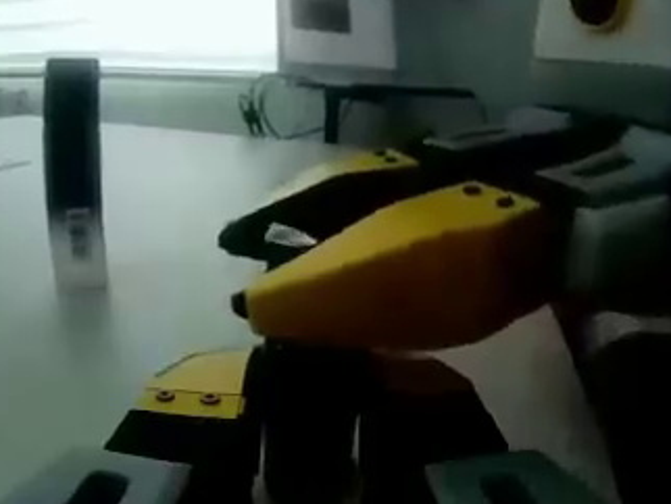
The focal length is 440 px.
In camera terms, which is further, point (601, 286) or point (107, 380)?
point (107, 380)

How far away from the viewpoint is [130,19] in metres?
1.19

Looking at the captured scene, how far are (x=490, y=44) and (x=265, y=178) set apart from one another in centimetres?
83.7

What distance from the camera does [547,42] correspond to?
0.458 ft

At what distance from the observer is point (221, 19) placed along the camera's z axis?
3.740ft

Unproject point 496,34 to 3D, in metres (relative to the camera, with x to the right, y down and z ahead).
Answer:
(0.437, -0.543, 0.993)

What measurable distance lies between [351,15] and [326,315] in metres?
1.07

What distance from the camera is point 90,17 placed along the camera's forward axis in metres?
1.21

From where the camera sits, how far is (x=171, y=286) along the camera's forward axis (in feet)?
0.78

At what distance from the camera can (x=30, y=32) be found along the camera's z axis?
127.7 cm

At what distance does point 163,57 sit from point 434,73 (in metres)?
0.83

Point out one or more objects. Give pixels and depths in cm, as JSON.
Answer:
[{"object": "tall dark bottle", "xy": [73, 167], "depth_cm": 18.6}, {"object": "cosmetic bottle", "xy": [307, 423], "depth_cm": 10.6}]

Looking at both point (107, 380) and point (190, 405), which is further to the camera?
point (107, 380)

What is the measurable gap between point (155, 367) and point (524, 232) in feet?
0.50

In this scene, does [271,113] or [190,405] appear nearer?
[190,405]

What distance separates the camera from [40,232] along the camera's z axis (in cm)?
27.7

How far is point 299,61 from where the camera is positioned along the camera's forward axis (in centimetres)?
91.6

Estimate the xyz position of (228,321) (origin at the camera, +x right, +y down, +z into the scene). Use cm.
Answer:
(-5.2, 3.6, 21.3)
